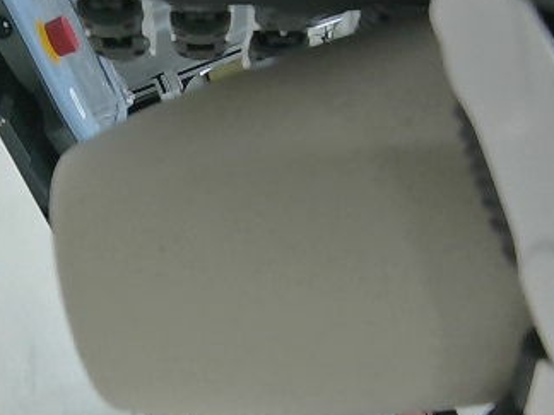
Not the pixel distance, the real one: how far is point (53, 405) from point (195, 31)?
Answer: 12.4 inches
From the camera, how far is point (195, 31)?
Answer: 5.4 inches
Find out if point (397, 294) is farther than 8 inches from the camera
True or false?
Answer: false
Please report the distance between the lens and point (255, 212).
Answer: 4.3 inches
